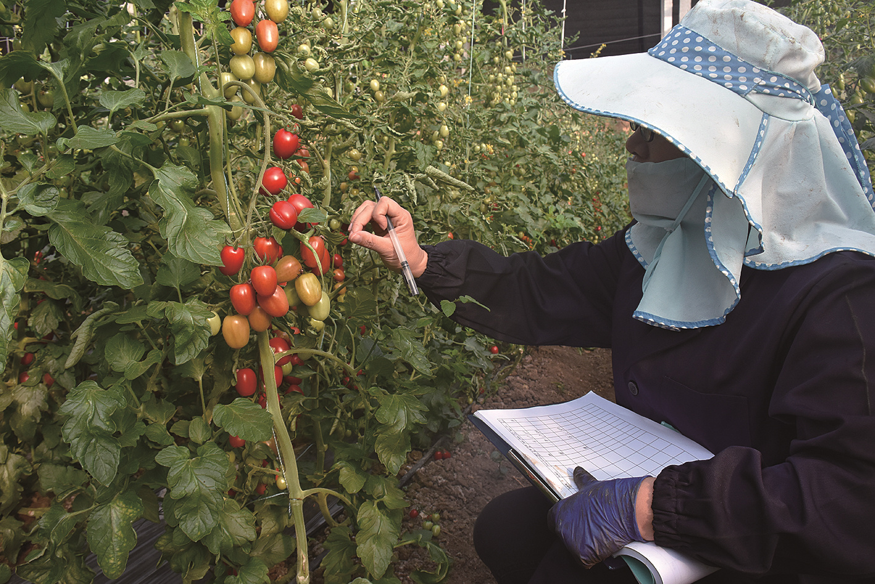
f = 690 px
Estimate depth: the ballpoint pen.
[A] 873 millimetres
[B] 559 millimetres
A

quick q: point x=203, y=246 farther from cam than the purple latex glove?
[A] No
[B] Yes
A

For point x=818, y=249 and the face mask, which is farther from the camera?
[A] the face mask
[B] point x=818, y=249
A

Which of these is closer to the viewer: point x=727, y=11 or point x=254, y=430?
[A] point x=727, y=11
[B] point x=254, y=430
B

